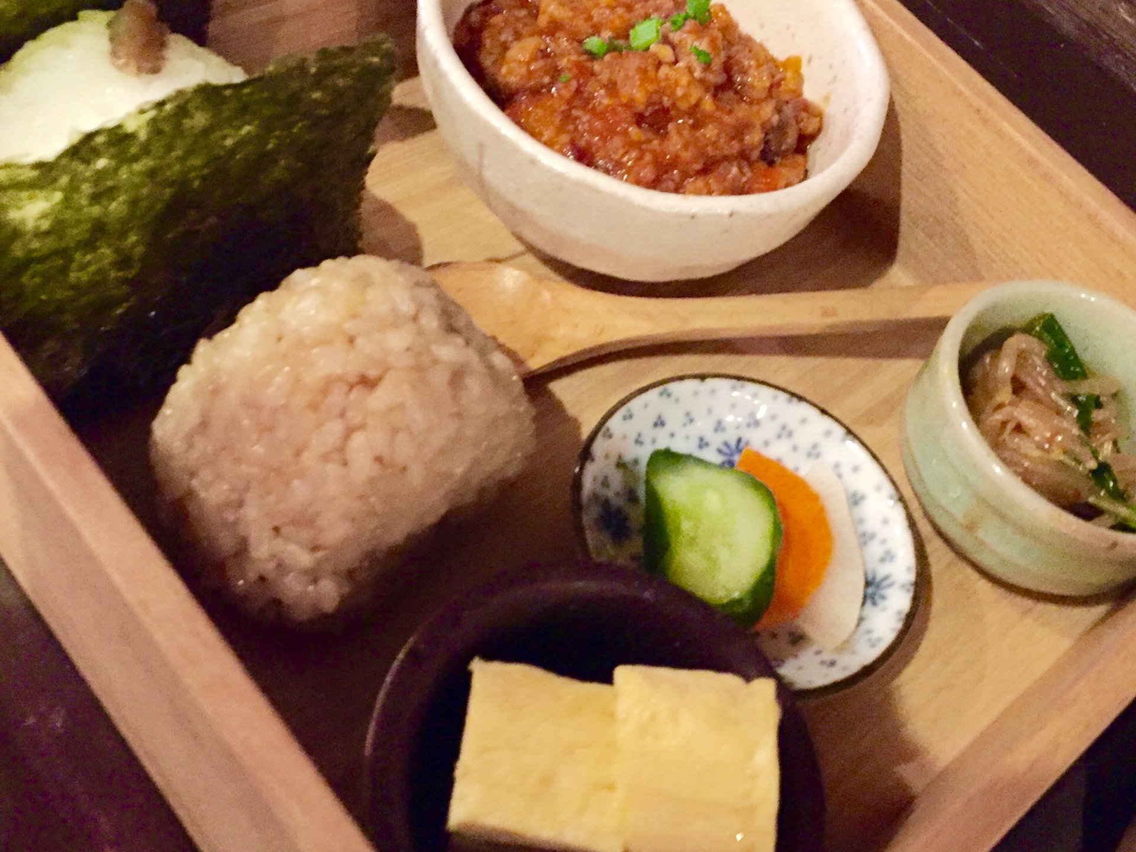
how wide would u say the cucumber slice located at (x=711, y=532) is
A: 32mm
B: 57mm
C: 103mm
A: 32mm
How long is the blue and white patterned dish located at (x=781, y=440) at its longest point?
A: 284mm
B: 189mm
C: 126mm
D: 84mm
D: 84mm
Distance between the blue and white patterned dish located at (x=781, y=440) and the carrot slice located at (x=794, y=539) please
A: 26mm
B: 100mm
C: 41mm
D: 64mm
A: 26mm
